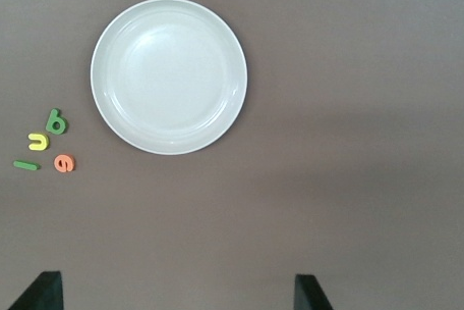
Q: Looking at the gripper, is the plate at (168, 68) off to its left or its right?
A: Left.
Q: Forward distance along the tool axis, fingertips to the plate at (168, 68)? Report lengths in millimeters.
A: 369 mm.
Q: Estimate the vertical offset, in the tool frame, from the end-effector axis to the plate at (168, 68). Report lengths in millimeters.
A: 110 mm up.
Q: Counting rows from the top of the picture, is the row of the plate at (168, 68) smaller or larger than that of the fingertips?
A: Smaller.
